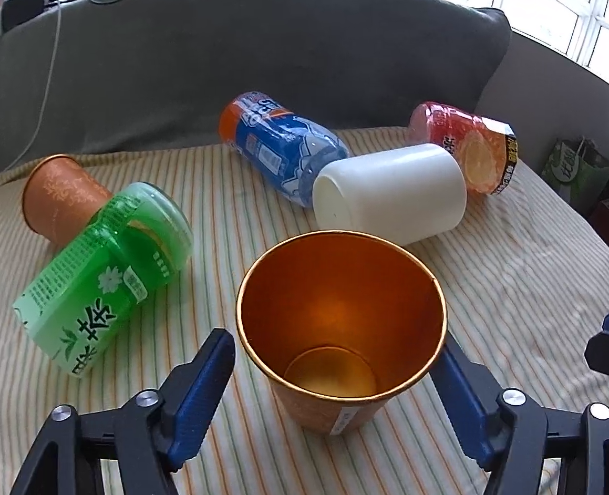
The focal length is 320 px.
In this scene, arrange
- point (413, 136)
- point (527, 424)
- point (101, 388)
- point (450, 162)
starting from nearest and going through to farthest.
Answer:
point (527, 424) → point (101, 388) → point (450, 162) → point (413, 136)

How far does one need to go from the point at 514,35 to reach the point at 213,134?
492 mm

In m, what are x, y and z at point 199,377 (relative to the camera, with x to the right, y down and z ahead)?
(-0.031, 0.038, 0.086)

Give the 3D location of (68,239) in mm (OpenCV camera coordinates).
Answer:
(-167, -6, 184)

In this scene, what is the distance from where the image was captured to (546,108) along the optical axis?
18.62 inches

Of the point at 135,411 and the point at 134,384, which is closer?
the point at 135,411

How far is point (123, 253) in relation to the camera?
0.522ft

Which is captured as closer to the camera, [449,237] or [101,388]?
[101,388]

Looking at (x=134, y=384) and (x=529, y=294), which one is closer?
(x=134, y=384)

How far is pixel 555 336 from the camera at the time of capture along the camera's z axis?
7.43 inches

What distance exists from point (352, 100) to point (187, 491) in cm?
44.5

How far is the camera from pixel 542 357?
0.18 meters

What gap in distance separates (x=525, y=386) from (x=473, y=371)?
0.449 ft

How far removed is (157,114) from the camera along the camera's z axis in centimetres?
34.5

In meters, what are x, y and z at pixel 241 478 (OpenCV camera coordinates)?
(-0.034, 0.114, 0.129)

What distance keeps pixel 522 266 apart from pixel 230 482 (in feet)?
0.90

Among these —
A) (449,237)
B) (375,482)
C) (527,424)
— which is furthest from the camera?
(449,237)

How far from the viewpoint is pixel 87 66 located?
272mm

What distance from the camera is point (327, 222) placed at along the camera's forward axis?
9.22 inches

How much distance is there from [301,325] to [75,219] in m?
0.17

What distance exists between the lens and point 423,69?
388mm

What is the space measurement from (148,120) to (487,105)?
1.717 feet

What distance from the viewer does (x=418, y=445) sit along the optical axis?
143 millimetres
